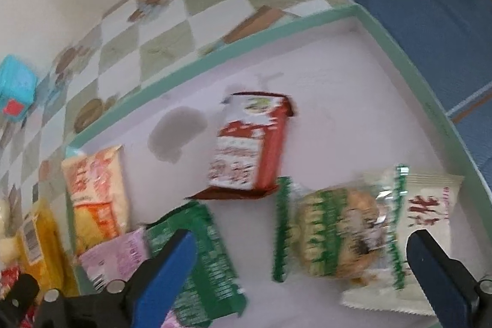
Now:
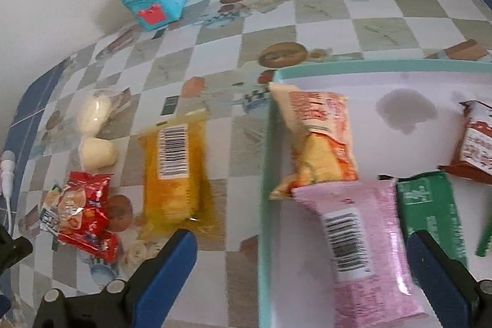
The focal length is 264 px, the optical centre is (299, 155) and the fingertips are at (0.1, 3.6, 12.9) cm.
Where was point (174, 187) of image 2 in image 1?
[39, 269]
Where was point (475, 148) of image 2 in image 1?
[222, 163]
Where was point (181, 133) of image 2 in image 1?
[31, 224]
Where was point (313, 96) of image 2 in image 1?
[81, 166]
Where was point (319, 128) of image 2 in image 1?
[79, 200]
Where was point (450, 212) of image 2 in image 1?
[199, 250]
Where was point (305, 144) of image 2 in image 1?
[74, 218]
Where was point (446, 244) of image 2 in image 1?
[202, 287]
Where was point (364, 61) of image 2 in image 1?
[131, 99]
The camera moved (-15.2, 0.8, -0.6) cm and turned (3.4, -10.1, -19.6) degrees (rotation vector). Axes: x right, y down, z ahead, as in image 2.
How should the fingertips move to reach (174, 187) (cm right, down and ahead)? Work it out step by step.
Match in image 1: (39, 269)
Lens distortion: too large to triangulate
Depth by eye ≈ 18.4 cm
Right of the camera ≈ -9.6 cm
Down from the camera ≈ 2.5 cm
From the fingertips = (right, down, depth) - fingertips = (-9.6, 2.5, 18.4) - (0.1, 3.6, 12.9) = (-9.7, -1.1, 5.5) cm
Would the fingertips close on that exact spot? no
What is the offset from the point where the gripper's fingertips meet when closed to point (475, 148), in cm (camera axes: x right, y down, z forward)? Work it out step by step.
Match in image 1: (222, 163)
Lens distortion: too large to triangulate
Depth by eye ≈ 16.7 cm
Right of the camera ≈ 13.3 cm
Down from the camera ≈ -0.5 cm
From the fingertips = (right, down, depth) - fingertips = (13.3, -0.5, 16.7) - (0.1, 3.6, 12.9) = (13.2, -4.1, 3.8) cm
Would the fingertips close on that exact spot? no
